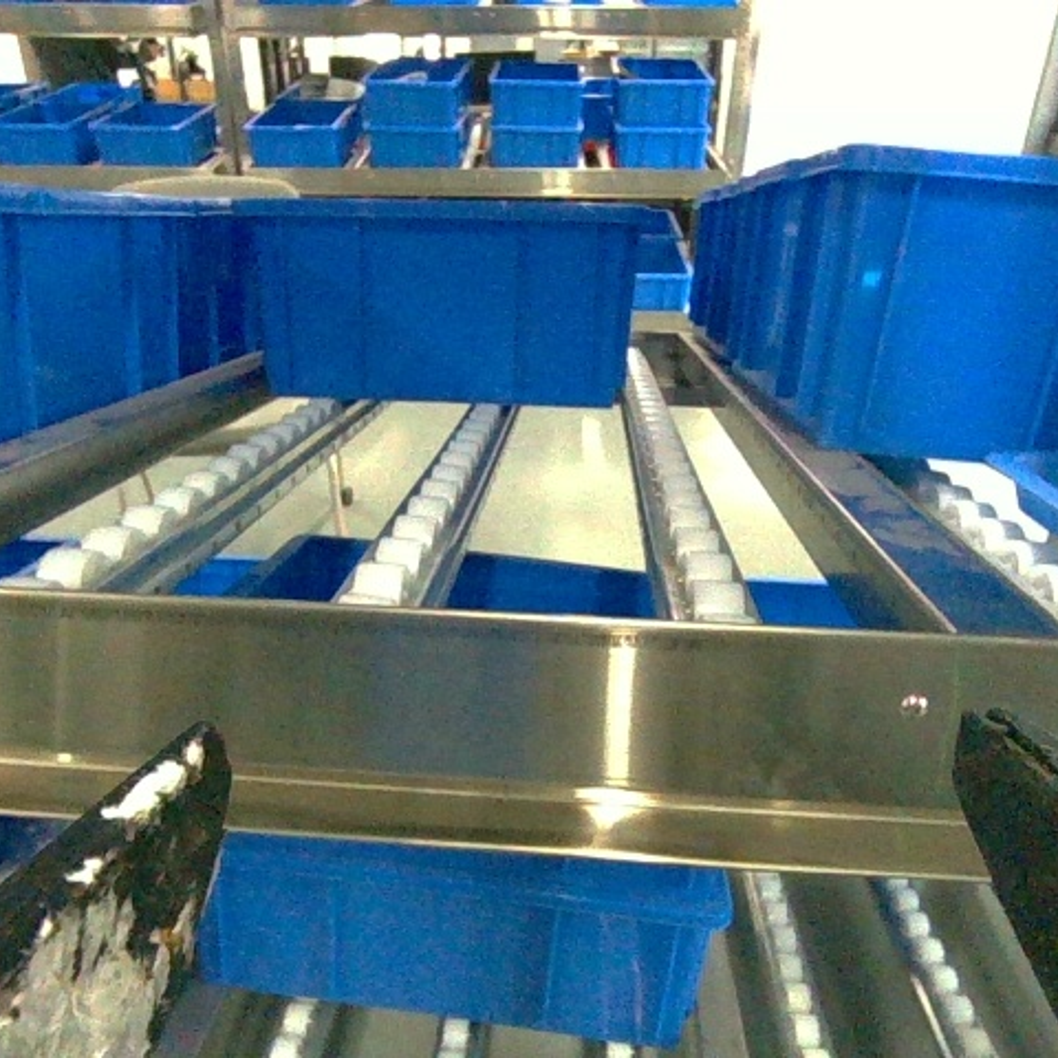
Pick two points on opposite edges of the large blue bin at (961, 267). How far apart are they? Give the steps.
Actual size ≈ 17.2 cm
Endpoints: (950, 456), (969, 155)
Size in pixels = √((969 - 950)² + (456 - 155)²) = 302 px
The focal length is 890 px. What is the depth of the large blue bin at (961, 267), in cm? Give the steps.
Distance from the camera = focal length · actual size / size in pixels = 890 · 17.2 / 302 = 50.7 cm
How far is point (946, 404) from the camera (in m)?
0.538
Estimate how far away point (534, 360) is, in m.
0.786
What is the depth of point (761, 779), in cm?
32.0
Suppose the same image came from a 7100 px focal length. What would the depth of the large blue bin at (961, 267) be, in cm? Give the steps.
Distance from the camera = focal length · actual size / size in pixels = 7100 · 17.2 / 302 = 404.4 cm
